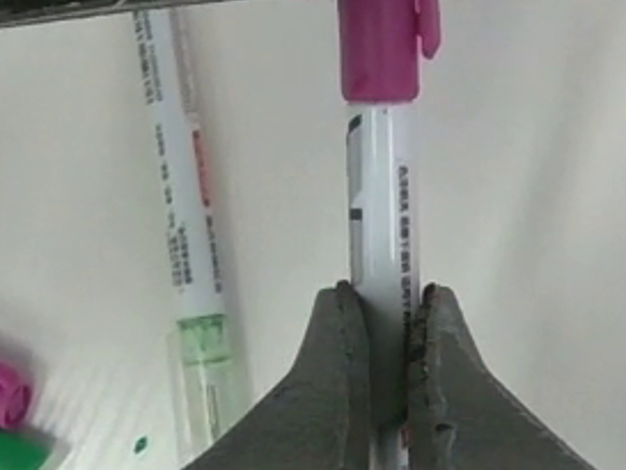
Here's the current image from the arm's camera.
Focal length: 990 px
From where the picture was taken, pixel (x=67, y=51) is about 9.9 in away.
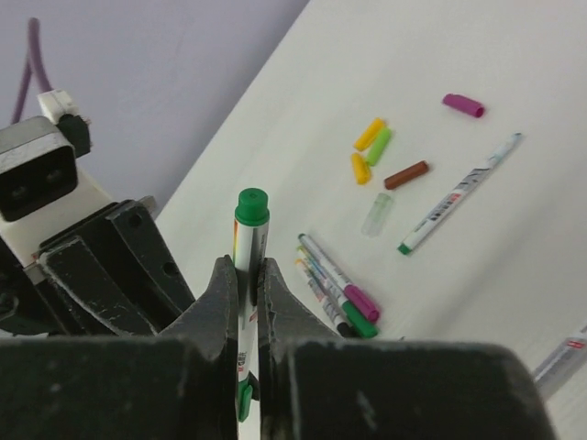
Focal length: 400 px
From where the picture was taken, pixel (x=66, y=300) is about 7.7 in away.
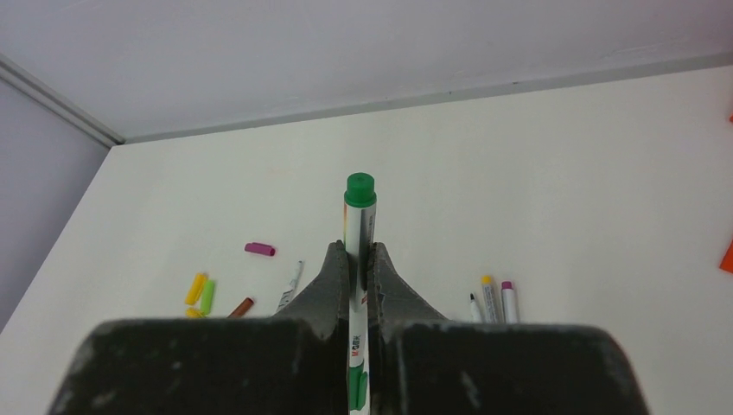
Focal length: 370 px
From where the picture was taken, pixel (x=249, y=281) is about 18.1 in away.
